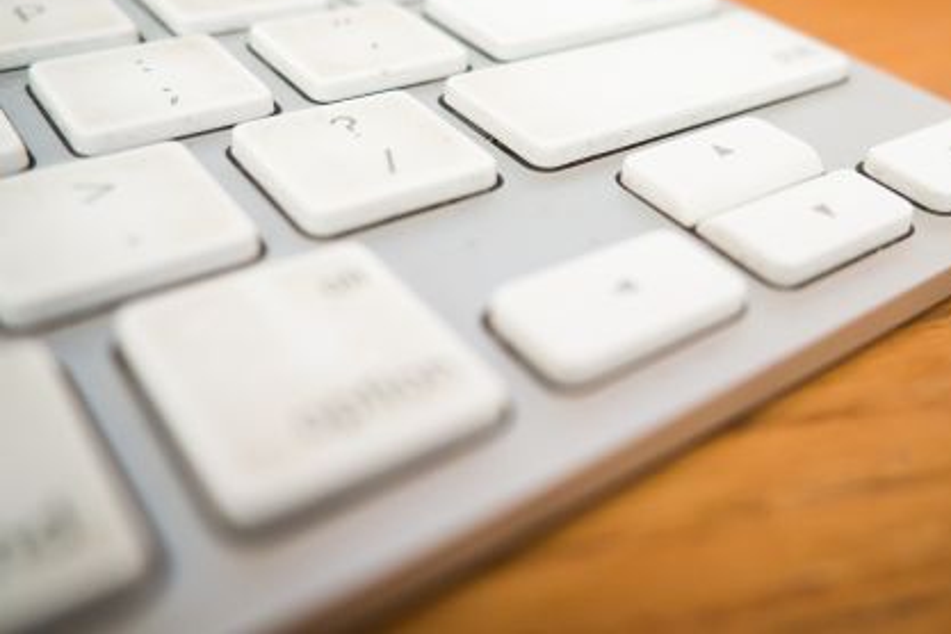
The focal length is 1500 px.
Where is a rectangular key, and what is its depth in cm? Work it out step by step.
Location: (641, 85)
Edge pixels: (459, 112), (847, 58)
Span in pixels = √((847 − 459)² + (112 − 58)²) = 392 px
Actual span ≈ 3.6 cm
Depth = focal length × actual span / span in pixels = 1500 × 3.6 / 392 = 13.8 cm
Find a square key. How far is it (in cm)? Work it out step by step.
Location: (361, 163)
Edge pixels: (238, 160), (493, 160)
Span in pixels = 493 − 238 = 255 px
Actual span ≈ 2.1 cm
Depth = focal length × actual span / span in pixels = 1500 × 2.1 / 255 = 12.4 cm
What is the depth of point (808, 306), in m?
0.112
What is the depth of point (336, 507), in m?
0.095
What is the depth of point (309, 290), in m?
0.107
